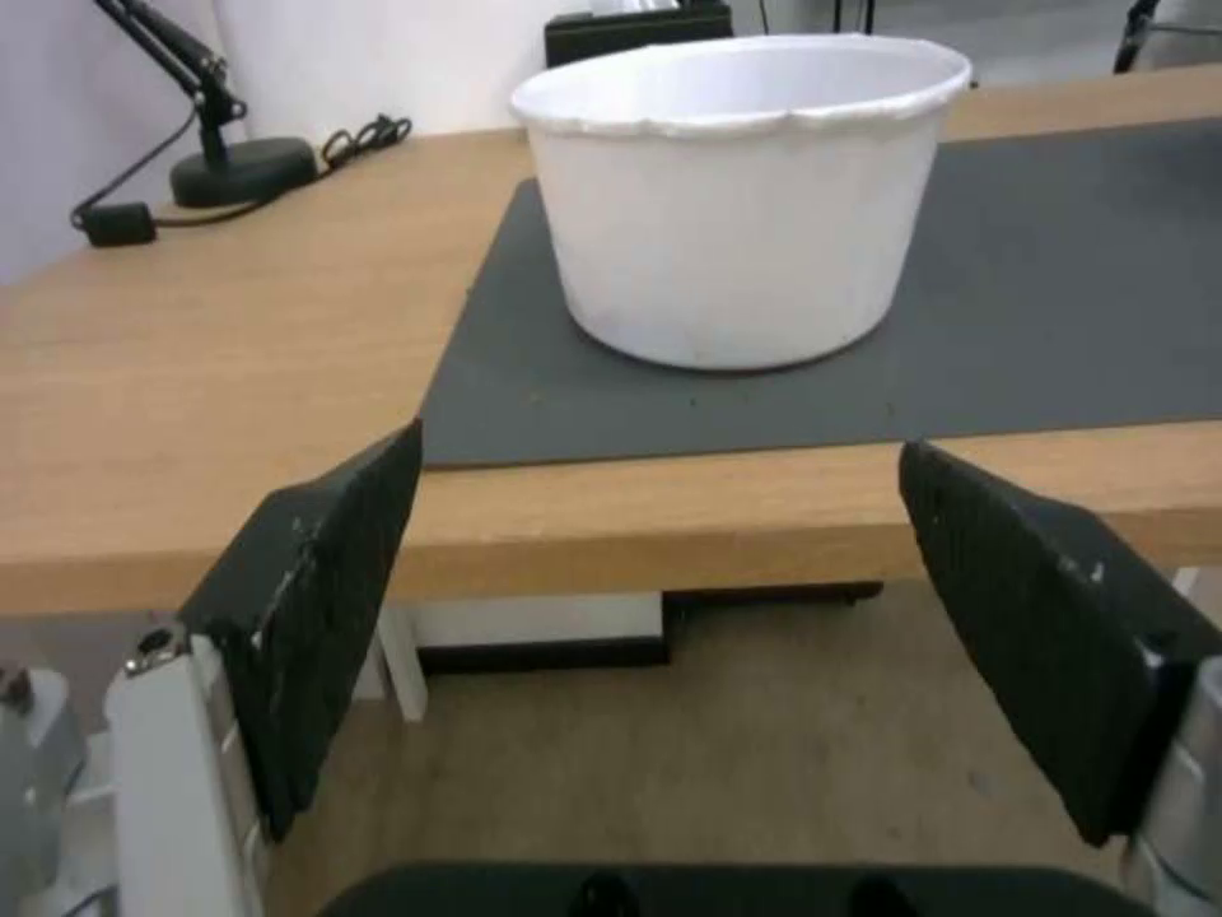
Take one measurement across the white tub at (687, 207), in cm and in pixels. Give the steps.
True size ≈ 18.0 cm
Opposite edges: (548, 217), (922, 191)
Apparent size = √((922 - 548)² + (217 - 191)²) = 375 px
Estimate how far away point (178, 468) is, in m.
0.296
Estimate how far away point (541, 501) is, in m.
0.258
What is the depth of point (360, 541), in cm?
10.2
